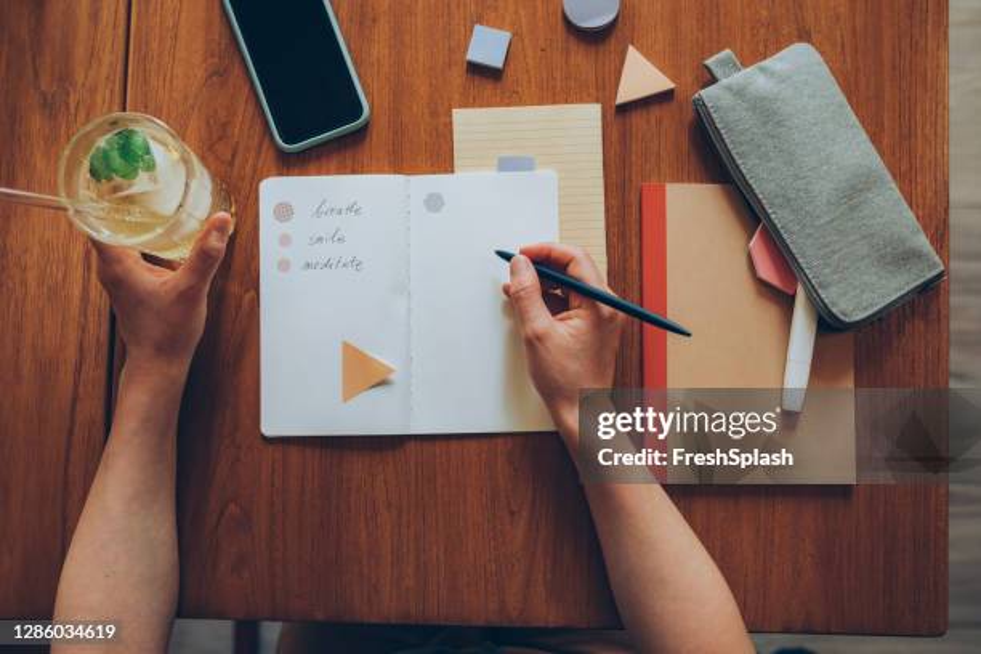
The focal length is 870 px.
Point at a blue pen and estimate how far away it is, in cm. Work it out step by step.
Location: (603, 297)
Opposite edges: (494, 250), (690, 335)
Size in pixels = sqrt((690 - 494)**2 + (335 - 250)**2) = 214 px
True size ~ 14.1 cm
Depth = focal length * true size / size in pixels = 870 * 14.1 / 214 = 57.3 cm
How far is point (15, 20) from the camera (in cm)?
62.2
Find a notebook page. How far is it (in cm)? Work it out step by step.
Location: (473, 300)
Opposite edges: (464, 431), (480, 175)
Size in pixels = sqrt((480 - 464)**2 + (431 - 175)**2) = 256 px
True size ~ 17.9 cm
Depth = focal length * true size / size in pixels = 870 * 17.9 / 256 = 60.8 cm
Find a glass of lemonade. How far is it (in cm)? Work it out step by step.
Location: (138, 185)
Opposite edges: (66, 148), (231, 212)
Size in pixels = sqrt((231 - 66)**2 + (212 - 148)**2) = 177 px
True size ~ 11.0 cm
Depth = focal length * true size / size in pixels = 870 * 11.0 / 177 = 54.1 cm
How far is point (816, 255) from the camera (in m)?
0.580
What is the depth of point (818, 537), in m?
0.589
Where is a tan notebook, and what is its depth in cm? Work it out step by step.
Location: (734, 322)
Opposite edges: (645, 185), (847, 483)
Size in pixels = sqrt((847 - 645)**2 + (483 - 185)**2) = 360 px
True size ~ 24.8 cm
Depth = focal length * true size / size in pixels = 870 * 24.8 / 360 = 59.9 cm
